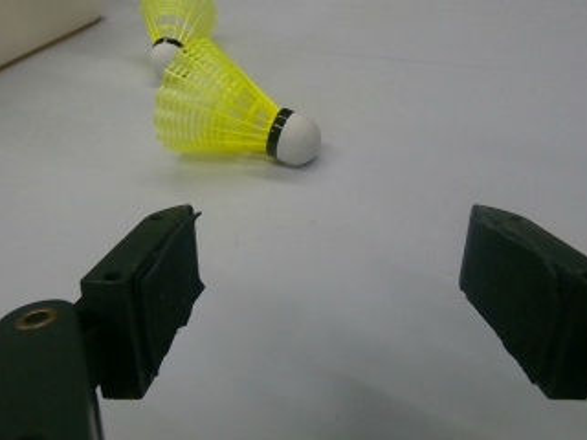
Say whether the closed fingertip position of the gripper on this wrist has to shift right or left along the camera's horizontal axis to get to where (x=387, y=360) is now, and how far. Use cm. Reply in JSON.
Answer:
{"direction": "right", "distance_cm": 2.1}

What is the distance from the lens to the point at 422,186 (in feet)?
0.625

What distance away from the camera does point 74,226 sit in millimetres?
203

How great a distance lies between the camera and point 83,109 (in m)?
0.295

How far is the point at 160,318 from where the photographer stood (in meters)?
0.077

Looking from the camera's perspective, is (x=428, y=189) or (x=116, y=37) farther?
(x=116, y=37)

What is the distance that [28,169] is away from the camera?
0.246m

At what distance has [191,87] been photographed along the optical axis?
196 mm

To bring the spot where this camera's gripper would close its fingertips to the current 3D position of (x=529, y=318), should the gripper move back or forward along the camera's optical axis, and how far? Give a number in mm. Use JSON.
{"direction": "back", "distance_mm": 36}

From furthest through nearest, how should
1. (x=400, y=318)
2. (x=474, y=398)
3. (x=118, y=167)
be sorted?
(x=118, y=167), (x=400, y=318), (x=474, y=398)

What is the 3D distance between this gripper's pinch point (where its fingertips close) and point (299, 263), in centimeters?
5.6

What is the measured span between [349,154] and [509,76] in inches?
5.05

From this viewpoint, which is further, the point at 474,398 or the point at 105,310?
the point at 474,398

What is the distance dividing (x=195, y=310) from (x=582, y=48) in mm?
301

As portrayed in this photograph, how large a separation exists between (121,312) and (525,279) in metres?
0.074

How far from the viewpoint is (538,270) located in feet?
0.240

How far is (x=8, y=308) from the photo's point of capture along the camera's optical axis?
170 millimetres

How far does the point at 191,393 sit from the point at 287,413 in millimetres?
33

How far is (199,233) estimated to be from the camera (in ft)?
0.613

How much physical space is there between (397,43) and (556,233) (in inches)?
8.23

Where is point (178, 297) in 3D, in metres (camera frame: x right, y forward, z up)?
(-0.025, 0.087, -0.017)

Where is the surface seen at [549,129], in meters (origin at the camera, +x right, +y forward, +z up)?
(0.136, 0.209, 0.048)

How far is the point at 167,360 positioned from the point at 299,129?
0.394 feet

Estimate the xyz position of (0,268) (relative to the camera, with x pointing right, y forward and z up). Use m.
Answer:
(-0.137, 0.188, -0.023)

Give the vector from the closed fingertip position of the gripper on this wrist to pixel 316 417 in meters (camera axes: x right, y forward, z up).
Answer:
(-0.003, 0.011, -0.055)

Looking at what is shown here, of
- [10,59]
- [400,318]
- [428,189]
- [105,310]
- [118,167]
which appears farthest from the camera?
[10,59]

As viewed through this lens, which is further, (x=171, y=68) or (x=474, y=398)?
(x=171, y=68)
